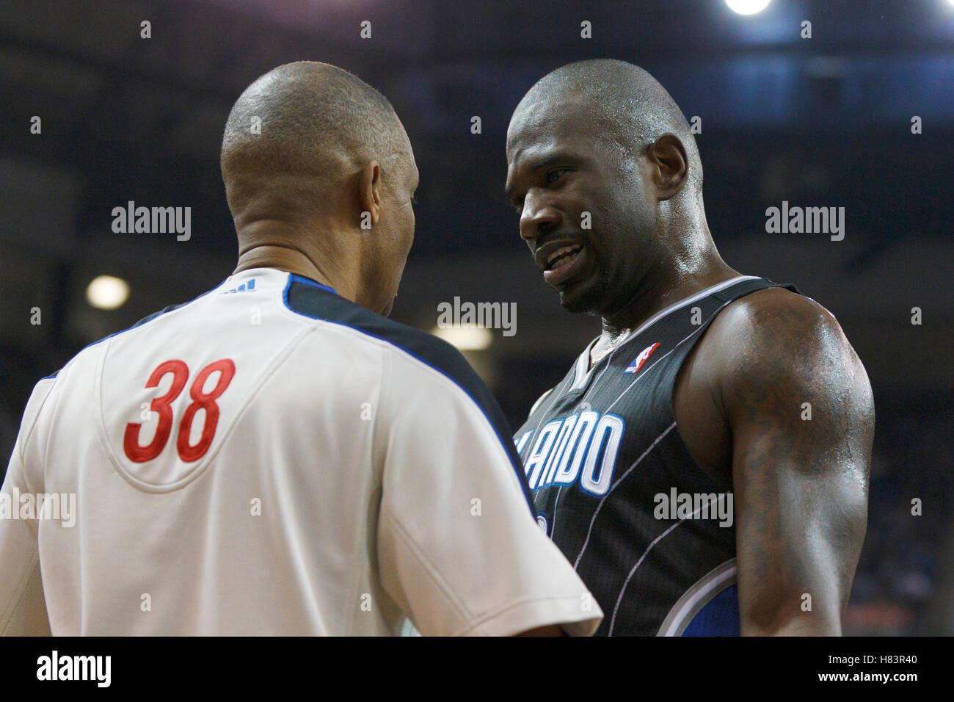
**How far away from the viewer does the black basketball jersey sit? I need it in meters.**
1.38 m

